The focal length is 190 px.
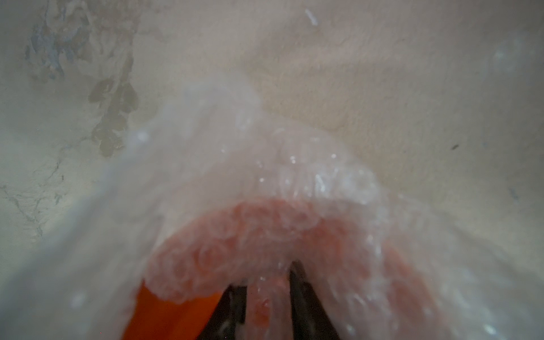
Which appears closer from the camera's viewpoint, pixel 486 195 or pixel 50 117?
pixel 486 195

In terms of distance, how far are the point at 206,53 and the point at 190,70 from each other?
15 mm

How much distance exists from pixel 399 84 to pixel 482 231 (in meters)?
0.07

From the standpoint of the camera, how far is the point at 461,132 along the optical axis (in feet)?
0.28

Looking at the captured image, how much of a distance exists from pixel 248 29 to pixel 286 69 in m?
0.03

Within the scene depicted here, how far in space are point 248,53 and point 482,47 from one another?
0.353 feet

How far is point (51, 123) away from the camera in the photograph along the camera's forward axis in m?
0.17

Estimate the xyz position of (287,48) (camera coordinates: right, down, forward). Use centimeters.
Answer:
(1.0, -6.0, 10.3)

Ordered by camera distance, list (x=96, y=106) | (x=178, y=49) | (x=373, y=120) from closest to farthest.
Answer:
1. (x=373, y=120)
2. (x=178, y=49)
3. (x=96, y=106)

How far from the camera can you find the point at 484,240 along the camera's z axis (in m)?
0.09

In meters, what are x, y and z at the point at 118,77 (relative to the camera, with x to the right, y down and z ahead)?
(-0.109, -0.061, 0.138)

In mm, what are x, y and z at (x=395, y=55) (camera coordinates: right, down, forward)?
(60, -50, 90)

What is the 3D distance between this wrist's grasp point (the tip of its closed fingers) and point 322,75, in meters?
0.10

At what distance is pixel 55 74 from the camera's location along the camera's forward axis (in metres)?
0.16

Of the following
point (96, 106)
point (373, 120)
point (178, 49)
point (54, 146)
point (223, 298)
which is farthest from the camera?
point (54, 146)

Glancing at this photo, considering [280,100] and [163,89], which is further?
[163,89]

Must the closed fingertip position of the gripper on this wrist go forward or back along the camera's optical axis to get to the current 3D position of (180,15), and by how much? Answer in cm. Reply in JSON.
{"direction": "forward", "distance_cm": 2.3}

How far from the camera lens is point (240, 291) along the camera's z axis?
3.01 inches

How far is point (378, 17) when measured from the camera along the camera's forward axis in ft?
0.30

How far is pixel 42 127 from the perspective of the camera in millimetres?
169

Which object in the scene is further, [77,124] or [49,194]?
[49,194]

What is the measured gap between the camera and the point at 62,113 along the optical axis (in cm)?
15.9

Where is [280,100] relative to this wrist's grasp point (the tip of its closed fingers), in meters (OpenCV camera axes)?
(0.006, -0.086, 0.012)

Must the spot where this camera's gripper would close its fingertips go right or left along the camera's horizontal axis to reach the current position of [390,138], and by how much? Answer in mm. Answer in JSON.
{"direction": "right", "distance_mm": 60}

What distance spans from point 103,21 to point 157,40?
0.163 ft

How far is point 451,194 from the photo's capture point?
0.09 meters

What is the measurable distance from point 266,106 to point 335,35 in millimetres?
48
